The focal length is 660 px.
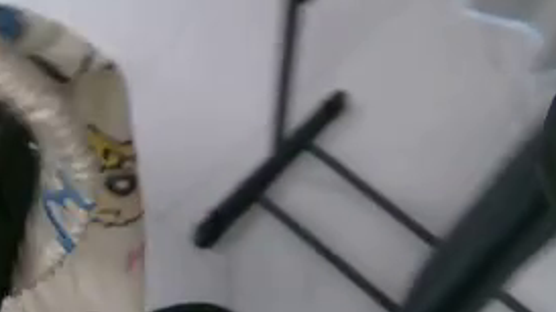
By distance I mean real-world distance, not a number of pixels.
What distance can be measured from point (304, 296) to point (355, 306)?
8.7cm

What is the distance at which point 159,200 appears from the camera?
1178mm

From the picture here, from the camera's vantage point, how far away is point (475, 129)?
4.225 ft

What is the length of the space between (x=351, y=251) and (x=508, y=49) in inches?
22.15

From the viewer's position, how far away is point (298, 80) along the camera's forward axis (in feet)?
4.32

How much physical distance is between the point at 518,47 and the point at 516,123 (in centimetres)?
18.5

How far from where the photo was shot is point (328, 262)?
1.15m

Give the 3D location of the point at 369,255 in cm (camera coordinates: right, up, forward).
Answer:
(15.7, -17.4, 116.1)

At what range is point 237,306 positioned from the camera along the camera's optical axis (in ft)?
3.63

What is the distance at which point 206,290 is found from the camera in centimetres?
111.4

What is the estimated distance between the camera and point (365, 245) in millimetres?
1168

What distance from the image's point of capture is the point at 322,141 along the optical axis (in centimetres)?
125.8

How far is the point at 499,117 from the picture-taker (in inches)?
51.42

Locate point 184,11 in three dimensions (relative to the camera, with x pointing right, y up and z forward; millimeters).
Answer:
(-199, 305, 1375)

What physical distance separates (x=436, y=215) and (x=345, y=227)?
16.8cm

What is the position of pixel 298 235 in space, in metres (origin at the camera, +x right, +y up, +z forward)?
(0.034, -0.140, 1.169)
